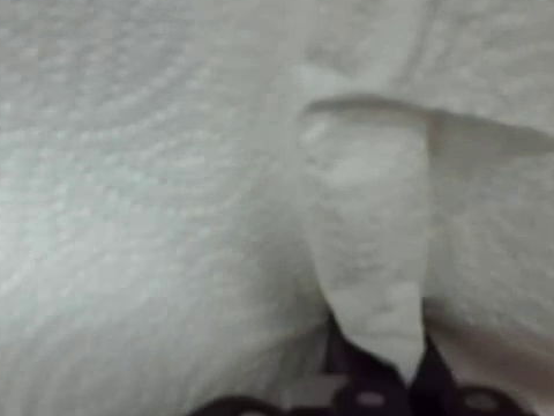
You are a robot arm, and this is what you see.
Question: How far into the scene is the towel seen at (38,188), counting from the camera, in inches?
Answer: 5.7 in.

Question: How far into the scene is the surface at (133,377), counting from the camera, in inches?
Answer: 6.1 in.

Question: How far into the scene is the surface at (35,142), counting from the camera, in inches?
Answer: 5.6 in.

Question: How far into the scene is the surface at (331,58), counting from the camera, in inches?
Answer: 5.4 in.

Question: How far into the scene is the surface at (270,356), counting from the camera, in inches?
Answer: 6.2 in.

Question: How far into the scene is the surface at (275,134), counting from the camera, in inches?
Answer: 5.6 in.

